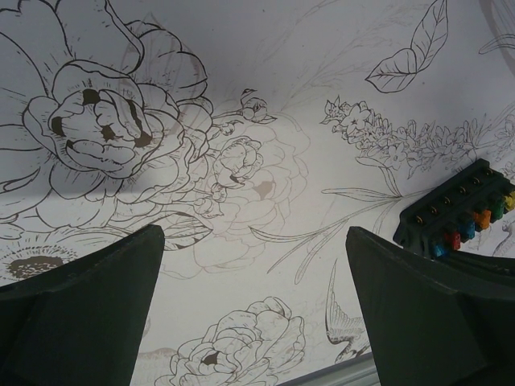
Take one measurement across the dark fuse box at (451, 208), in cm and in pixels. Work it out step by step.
Real size ≈ 4.9 cm
Edge pixels: (437, 187), (471, 238)
Apparent size = √((471 - 437)² + (238 - 187)²) = 61 px
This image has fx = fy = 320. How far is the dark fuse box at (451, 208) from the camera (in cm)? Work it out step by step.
Depth = focal length × real size / apparent size = 320 × 4.9 / 61 = 25.7 cm
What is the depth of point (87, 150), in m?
0.146
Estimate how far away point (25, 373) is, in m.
0.066
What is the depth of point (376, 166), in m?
0.229
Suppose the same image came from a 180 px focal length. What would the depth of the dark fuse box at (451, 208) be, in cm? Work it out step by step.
Depth = focal length × real size / apparent size = 180 × 4.9 / 61 = 14.5 cm
